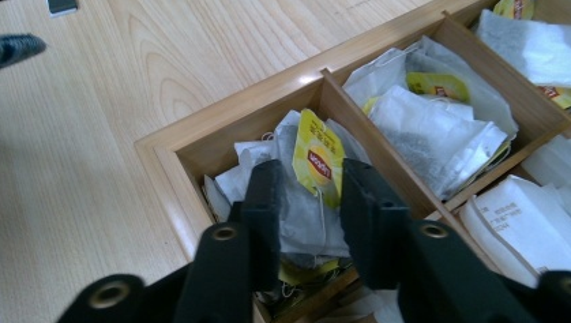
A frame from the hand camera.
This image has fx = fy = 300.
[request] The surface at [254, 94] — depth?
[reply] approx. 117 millimeters
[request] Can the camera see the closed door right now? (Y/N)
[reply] N
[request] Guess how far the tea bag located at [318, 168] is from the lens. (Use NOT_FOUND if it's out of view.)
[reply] approx. 89 millimeters
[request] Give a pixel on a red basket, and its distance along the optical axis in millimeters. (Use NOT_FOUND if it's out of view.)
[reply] NOT_FOUND
